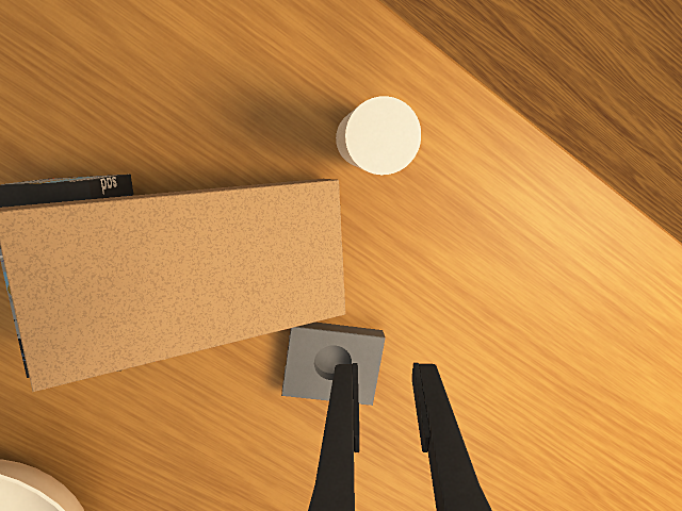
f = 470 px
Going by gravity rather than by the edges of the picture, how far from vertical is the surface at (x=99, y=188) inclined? 0°
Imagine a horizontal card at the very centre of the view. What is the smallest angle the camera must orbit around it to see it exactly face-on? 14°
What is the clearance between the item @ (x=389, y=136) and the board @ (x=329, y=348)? 0.12 metres
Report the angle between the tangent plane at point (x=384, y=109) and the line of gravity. 90°
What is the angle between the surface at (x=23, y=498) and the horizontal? 0°
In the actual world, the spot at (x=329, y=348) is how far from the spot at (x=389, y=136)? 0.18 metres
